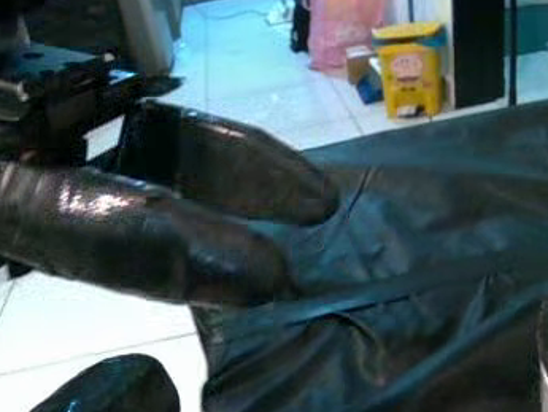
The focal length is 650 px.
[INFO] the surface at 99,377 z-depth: 0.087 metres.
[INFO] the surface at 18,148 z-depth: 0.157 metres.
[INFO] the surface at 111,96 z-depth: 0.191 metres.
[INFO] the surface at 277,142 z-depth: 0.209 metres.
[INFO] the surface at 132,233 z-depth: 0.134 metres.
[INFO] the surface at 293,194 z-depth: 0.192 metres.
